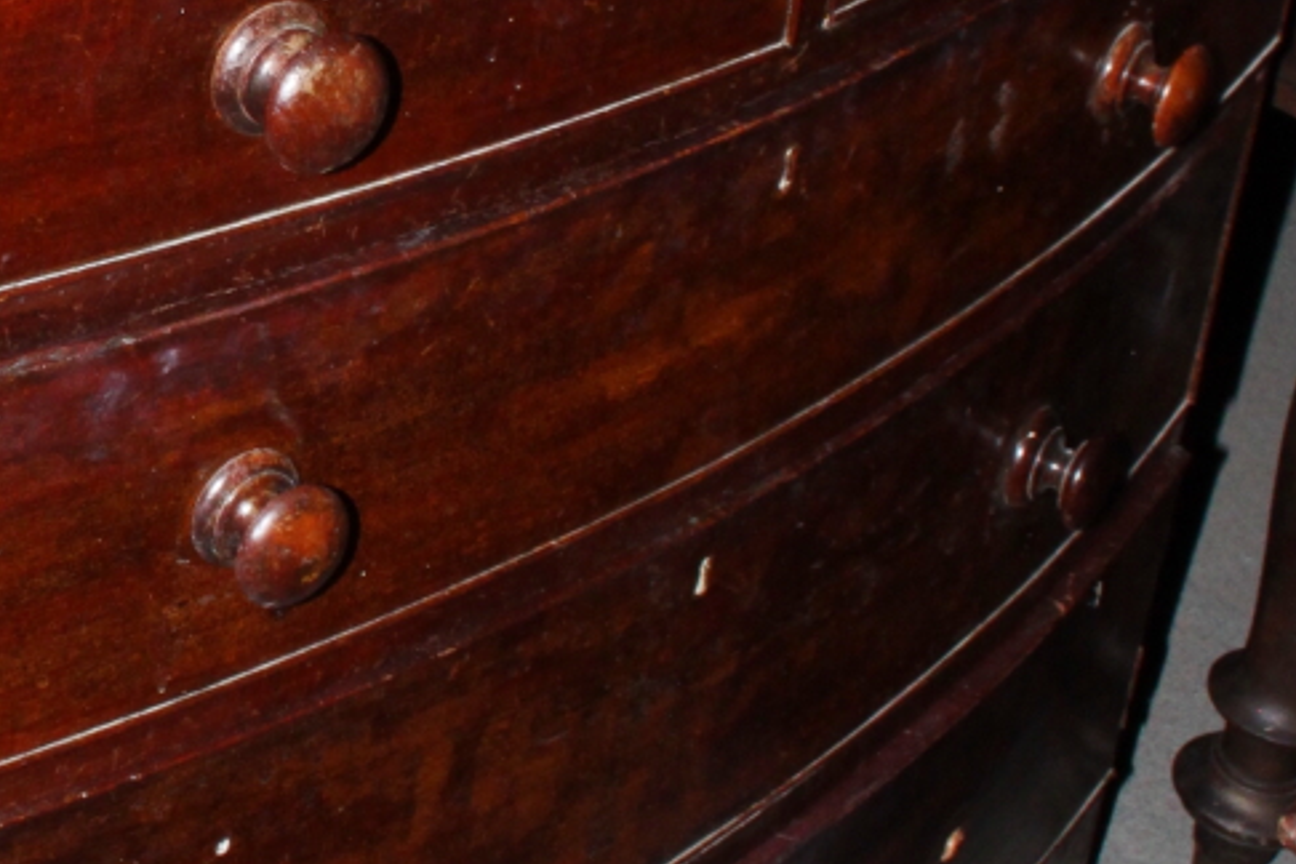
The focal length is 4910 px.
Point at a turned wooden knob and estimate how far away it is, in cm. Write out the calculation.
Location: (302, 86)
Opposite edges: (225, 38), (377, 132)
Apparent span = sqrt((377 - 225)^2 + (132 - 38)^2) = 179 px
True span ≈ 6.3 cm
Distance = focal length * true span / apparent span = 4910 * 6.3 / 179 = 172.8 cm
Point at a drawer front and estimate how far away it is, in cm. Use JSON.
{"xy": [350, 396], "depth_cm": 187.0}
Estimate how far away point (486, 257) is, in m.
1.885
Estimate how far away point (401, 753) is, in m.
2.003
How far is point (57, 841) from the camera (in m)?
1.891
